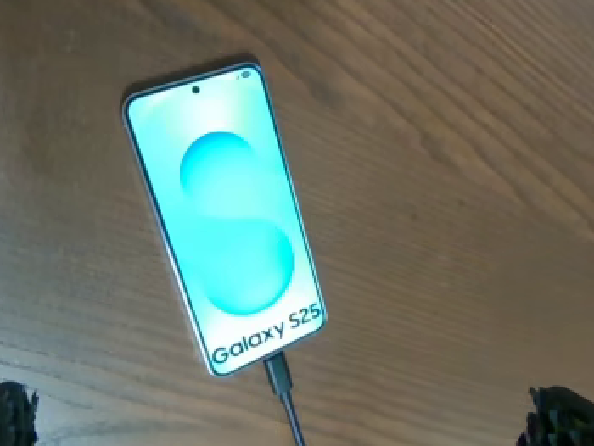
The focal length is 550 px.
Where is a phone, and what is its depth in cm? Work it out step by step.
Location: (201, 117)
Edge pixels: (188, 78), (264, 354)
Size in pixels = √((264 − 188)² + (354 − 78)²) = 286 px
Actual size ≈ 14.2 cm
Depth = focal length × actual size ÷ size in pixels = 550 × 14.2 ÷ 286 = 27.3 cm
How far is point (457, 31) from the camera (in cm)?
32.6
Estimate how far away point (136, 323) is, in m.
0.261
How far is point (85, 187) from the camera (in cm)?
24.1
